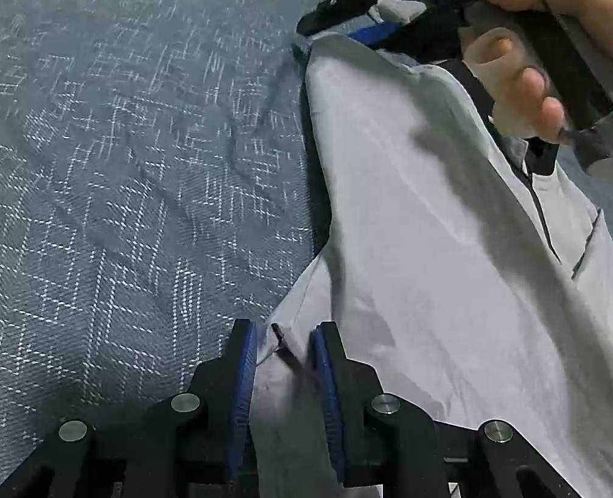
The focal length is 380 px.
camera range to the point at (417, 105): 22cm.
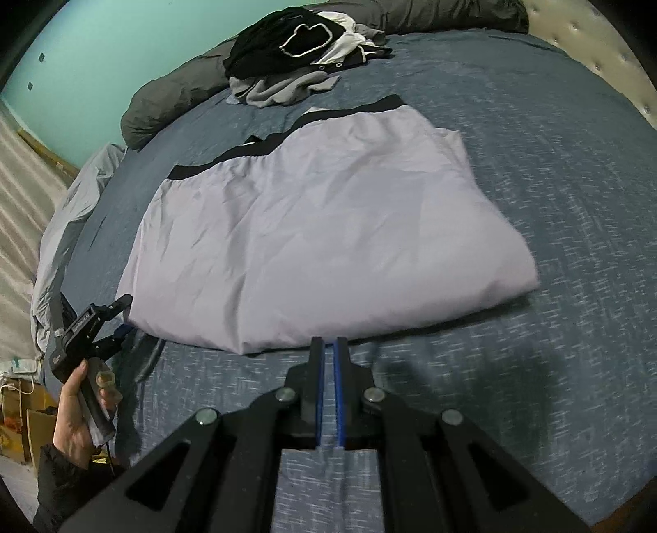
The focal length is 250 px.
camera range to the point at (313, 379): 9cm.
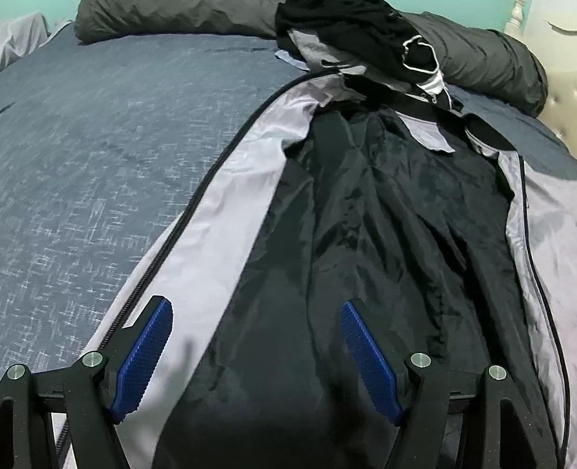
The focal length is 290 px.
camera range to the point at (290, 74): 52cm.
